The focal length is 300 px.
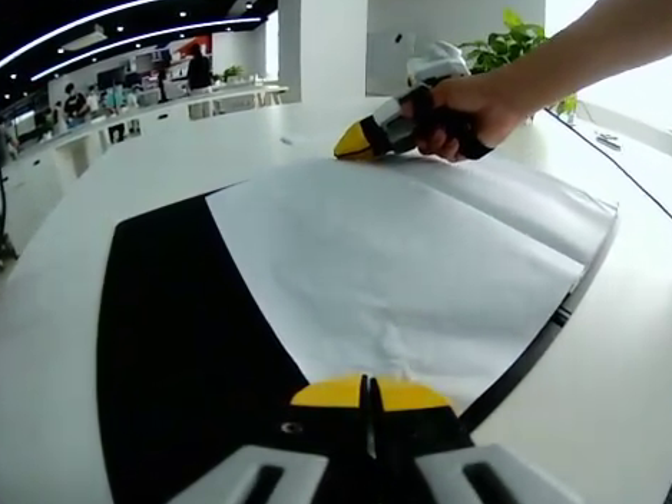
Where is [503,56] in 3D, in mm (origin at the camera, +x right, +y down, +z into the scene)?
(479, -576, 647)

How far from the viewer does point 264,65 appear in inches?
227.18

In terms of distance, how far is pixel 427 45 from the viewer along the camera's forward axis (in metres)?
2.59

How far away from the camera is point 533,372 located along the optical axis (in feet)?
0.38

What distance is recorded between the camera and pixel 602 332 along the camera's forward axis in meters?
0.12

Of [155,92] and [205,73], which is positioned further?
[205,73]

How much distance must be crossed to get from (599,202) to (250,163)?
444 mm

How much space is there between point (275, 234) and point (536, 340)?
19.2 centimetres

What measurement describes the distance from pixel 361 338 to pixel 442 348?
3.9cm

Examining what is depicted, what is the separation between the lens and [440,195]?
0.833 ft

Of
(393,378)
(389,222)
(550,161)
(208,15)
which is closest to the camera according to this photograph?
(393,378)

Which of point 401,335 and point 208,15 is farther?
point 208,15

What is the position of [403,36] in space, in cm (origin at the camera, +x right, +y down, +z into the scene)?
(68.0, -237.2, 264.5)

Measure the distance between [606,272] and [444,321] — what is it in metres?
0.16

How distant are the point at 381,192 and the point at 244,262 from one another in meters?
0.14

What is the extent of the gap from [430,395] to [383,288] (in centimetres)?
8.6

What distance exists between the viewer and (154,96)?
3092mm

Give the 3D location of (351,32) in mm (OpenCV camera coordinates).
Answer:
(95, -2164, 2407)

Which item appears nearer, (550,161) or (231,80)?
(550,161)

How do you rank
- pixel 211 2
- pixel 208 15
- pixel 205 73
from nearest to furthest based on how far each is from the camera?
pixel 205 73 < pixel 211 2 < pixel 208 15

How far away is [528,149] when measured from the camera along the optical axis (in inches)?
17.95

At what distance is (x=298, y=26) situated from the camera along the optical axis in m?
2.19

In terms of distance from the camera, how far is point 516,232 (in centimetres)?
20.0
